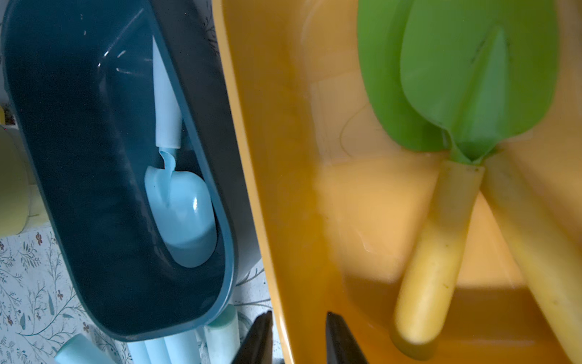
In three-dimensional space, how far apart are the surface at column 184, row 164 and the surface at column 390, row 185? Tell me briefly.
I'd say 16.0 centimetres.
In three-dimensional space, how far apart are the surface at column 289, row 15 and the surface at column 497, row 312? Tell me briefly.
I'd say 19.8 centimetres.
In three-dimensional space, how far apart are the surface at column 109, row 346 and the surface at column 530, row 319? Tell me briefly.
I'd say 41.2 centimetres.
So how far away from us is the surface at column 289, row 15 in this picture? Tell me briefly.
Somewhere near 14.8 centimetres.
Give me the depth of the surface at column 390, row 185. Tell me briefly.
Estimated at 14.6 centimetres.
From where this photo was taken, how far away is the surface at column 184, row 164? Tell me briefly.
Its depth is about 20.5 centimetres.
